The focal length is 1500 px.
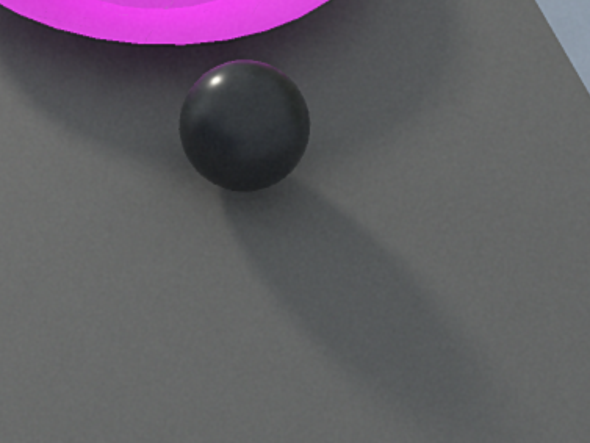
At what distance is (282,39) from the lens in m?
0.514

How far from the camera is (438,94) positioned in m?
0.504

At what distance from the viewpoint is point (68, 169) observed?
0.461 metres

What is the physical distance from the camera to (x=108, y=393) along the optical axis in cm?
40.6

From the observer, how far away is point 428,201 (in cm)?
46.9
